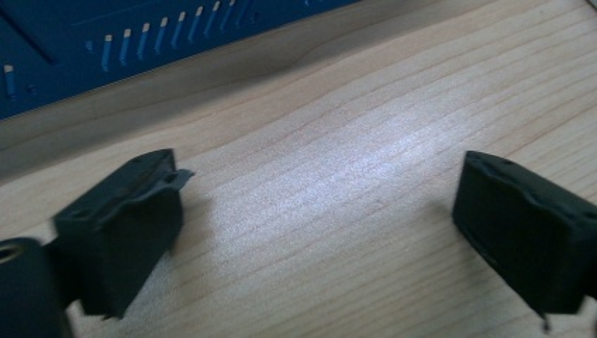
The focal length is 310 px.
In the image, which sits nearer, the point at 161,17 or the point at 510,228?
the point at 510,228

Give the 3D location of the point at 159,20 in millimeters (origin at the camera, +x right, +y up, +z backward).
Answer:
(-48, 52, -106)

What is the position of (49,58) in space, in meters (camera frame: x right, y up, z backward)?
(-0.081, 0.036, -0.099)

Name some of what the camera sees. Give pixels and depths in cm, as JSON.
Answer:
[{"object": "file rack", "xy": [106, 48], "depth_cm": 10.5}]

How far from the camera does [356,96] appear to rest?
0.391 ft

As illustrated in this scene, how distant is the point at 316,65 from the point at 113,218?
9.3 cm

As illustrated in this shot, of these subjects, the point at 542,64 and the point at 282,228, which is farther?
the point at 542,64

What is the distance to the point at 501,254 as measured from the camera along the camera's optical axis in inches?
2.76

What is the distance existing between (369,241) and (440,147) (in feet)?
0.147

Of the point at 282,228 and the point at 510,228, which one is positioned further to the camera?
the point at 282,228

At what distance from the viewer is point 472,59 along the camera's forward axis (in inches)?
5.04

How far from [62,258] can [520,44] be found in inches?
6.96

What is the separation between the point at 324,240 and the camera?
9.7cm

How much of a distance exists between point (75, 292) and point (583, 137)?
16.6 centimetres

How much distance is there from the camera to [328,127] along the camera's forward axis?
0.371 ft

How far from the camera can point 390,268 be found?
9.4cm

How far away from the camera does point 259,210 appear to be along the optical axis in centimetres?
10.0

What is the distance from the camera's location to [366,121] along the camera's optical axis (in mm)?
115
